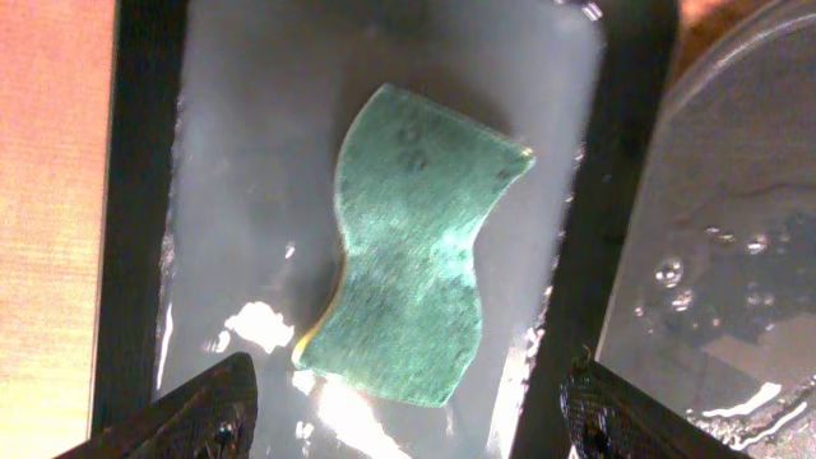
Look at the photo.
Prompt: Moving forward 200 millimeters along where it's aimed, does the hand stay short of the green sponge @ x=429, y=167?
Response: no

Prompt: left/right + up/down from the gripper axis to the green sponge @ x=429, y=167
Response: 7 millimeters right, then 26 millimeters up

